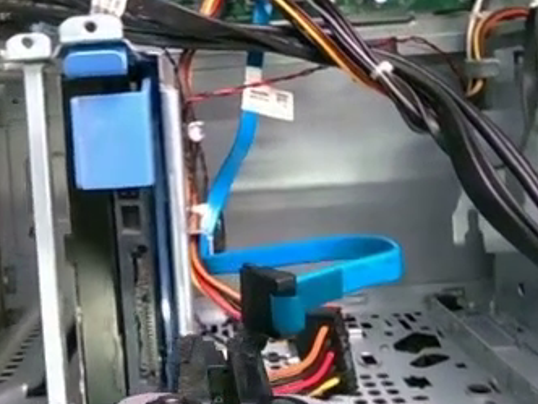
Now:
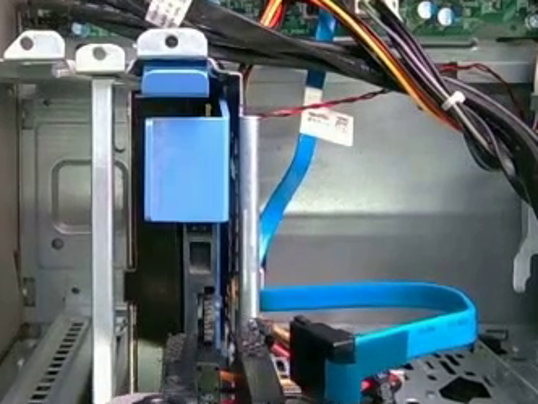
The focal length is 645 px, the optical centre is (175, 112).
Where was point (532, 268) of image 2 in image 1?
[470, 223]
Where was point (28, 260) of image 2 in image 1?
[7, 250]
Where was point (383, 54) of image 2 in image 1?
[312, 31]
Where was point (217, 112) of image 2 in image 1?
[139, 89]
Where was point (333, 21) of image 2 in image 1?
[268, 5]
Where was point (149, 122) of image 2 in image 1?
[75, 101]
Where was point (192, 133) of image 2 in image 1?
[114, 108]
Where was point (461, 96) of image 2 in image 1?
[388, 65]
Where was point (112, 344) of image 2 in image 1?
[60, 307]
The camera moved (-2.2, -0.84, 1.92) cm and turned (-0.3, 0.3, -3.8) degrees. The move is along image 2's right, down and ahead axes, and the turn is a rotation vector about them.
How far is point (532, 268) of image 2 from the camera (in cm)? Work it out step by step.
Same point in image 1: (470, 223)
Lens distortion: small
With the camera's turn undone = (470, 223) rotated by (0.3, -0.3, 3.8) degrees = (458, 238)
Disparity in x = 458 - 532 = -74 px
Pixels from centre = 458 - 175 = 283 px
Depth = (focal length · move right - pixels from centre · move ahead) / disparity = (645 · (-2.2) - 283 · 1.92) / (-74) = (-1419 - 543.36) / (-74) = -1962.36 / (-74) = 26.5 cm
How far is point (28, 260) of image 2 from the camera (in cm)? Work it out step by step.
Same point in image 1: (7, 250)
Lens distortion: small
With the camera's turn undone = (7, 250) rotated by (0.3, -0.3, 3.8) degrees = (-5, 235)
Disparity in x = -5 - 28 = -33 px
Pixels from centre = -5 - 175 = -180 px
Depth = (focal length · move right - pixels from centre · move ahead) / disparity = (645 · (-2.2) - (-180) · 1.92) / (-33) = (-1419 - (-345.6)) / (-33) = -1073.4 / (-33) = 32.5 cm
